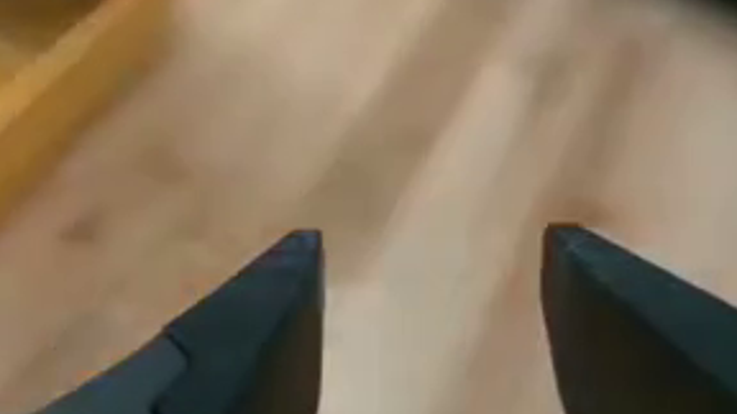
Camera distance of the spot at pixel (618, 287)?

3 in.

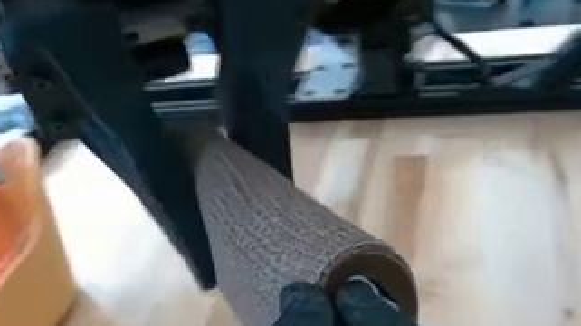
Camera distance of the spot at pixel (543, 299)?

14 in.

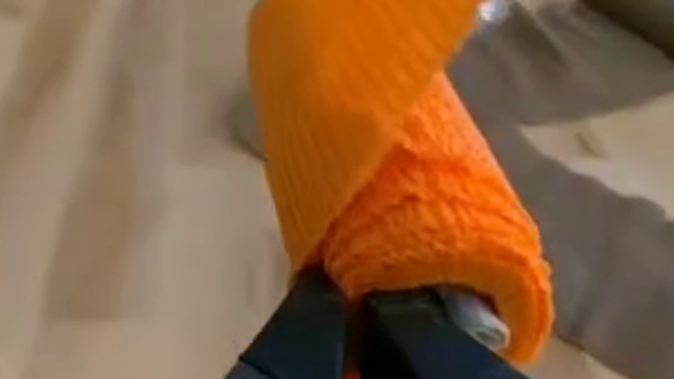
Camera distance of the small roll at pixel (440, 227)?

4 in.

